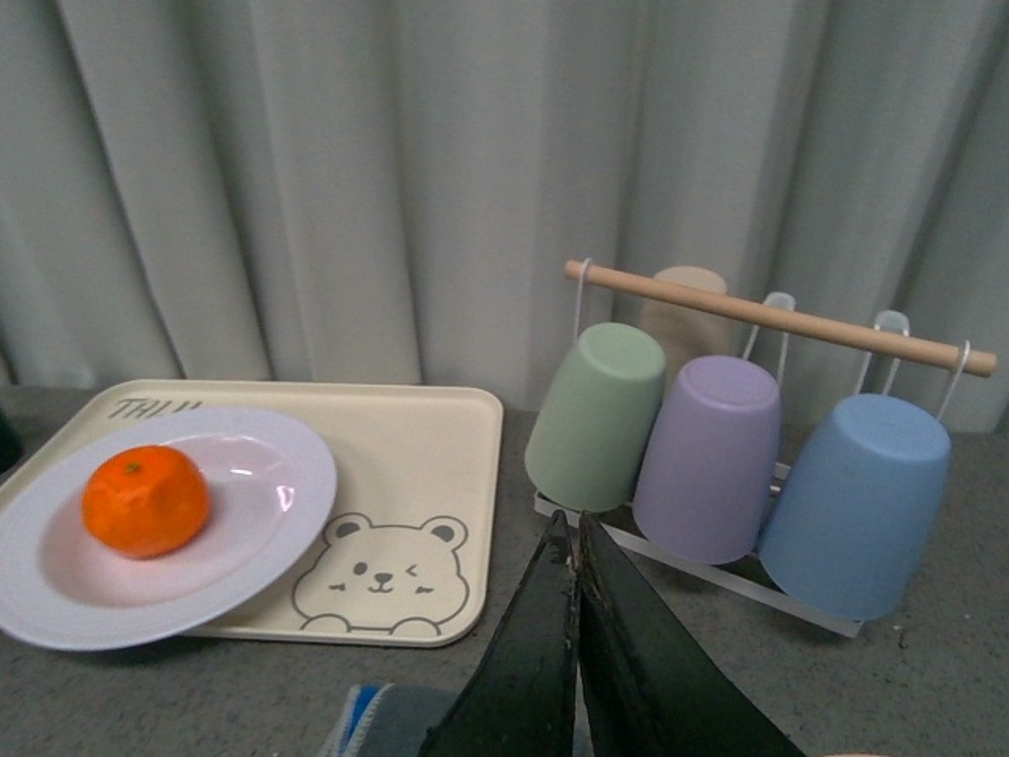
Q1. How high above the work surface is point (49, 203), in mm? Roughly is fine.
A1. 195 mm

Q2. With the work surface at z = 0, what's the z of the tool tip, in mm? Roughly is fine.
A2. 266 mm

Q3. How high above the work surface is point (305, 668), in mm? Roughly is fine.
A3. 0 mm

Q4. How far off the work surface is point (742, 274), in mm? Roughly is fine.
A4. 144 mm

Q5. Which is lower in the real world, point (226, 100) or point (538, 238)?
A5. point (538, 238)

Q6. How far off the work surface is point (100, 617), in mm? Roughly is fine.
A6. 36 mm

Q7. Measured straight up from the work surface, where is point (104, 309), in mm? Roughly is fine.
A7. 95 mm

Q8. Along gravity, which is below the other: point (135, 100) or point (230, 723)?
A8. point (230, 723)

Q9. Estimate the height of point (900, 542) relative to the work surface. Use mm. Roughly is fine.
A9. 111 mm

